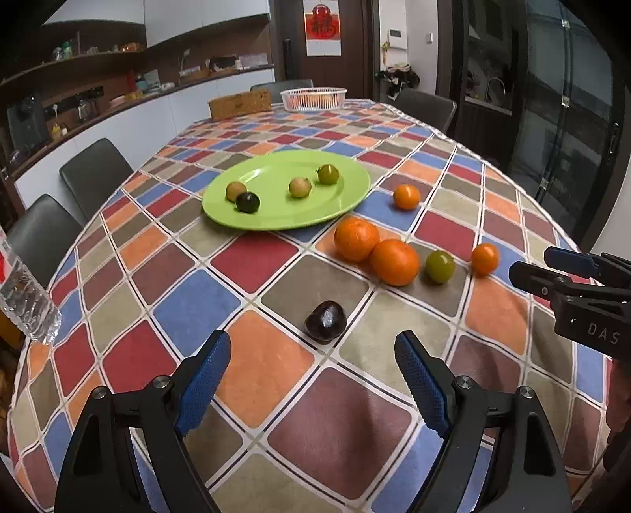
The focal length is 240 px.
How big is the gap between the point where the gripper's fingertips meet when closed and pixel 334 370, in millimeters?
42

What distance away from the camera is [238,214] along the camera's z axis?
0.855 feet

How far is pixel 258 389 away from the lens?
0.472 feet

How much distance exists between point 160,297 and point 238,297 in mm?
84

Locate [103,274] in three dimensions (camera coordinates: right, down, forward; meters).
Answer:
(-0.271, 0.009, 0.228)

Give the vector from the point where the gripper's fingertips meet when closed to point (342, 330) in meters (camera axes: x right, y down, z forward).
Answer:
(0.020, 0.007, 0.029)

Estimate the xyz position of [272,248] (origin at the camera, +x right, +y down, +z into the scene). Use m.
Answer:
(-0.040, -0.019, 0.238)

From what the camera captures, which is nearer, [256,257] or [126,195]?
[256,257]

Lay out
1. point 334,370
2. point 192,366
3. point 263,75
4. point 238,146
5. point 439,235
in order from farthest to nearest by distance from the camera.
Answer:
point 263,75 → point 238,146 → point 439,235 → point 334,370 → point 192,366

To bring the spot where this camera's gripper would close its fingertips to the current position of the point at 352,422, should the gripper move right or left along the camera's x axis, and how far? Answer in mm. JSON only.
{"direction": "right", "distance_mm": 25}

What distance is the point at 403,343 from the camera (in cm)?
10.4

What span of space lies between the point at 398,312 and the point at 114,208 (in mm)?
529

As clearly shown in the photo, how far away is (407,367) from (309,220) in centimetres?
16.9

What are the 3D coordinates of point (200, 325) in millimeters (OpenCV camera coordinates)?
(-92, 47, 179)

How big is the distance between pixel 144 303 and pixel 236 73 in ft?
6.588

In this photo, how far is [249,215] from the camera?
0.858ft

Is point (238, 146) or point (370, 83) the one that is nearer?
point (238, 146)

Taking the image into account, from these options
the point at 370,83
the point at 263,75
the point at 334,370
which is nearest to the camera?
the point at 334,370

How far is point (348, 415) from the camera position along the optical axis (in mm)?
129

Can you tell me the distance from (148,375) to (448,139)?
762 millimetres

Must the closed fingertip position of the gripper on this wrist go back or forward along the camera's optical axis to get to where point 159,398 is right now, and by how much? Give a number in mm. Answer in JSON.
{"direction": "back", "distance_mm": 69}

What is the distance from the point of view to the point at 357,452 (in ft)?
0.366

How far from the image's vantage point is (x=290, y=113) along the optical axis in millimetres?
734

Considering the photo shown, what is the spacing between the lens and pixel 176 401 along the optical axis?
63mm

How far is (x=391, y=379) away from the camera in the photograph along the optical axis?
0.143m

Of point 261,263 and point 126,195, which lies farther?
point 126,195

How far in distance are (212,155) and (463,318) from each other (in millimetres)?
548
